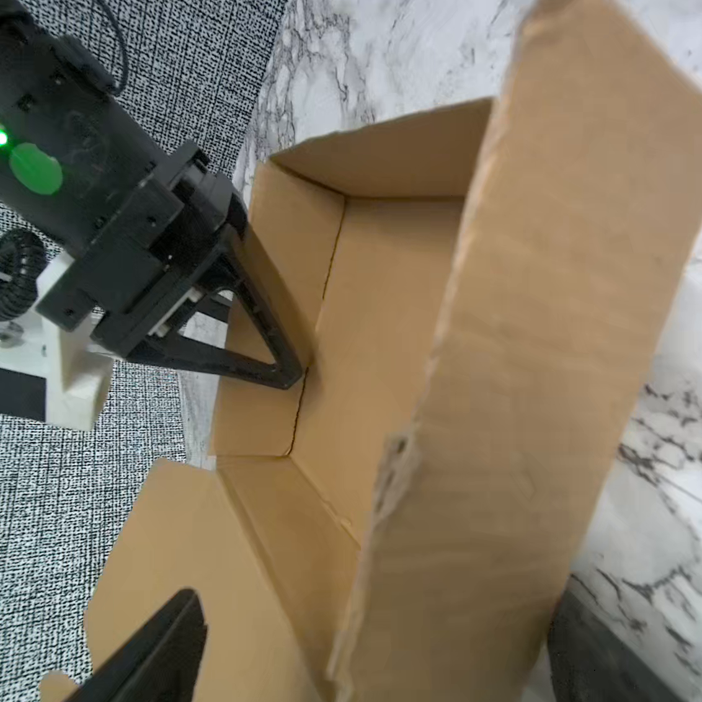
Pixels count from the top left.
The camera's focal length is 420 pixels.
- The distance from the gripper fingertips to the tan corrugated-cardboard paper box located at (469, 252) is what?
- About 3 in.
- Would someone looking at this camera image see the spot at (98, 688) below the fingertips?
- Yes.
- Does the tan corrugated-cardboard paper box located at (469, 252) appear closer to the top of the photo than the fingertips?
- Yes.
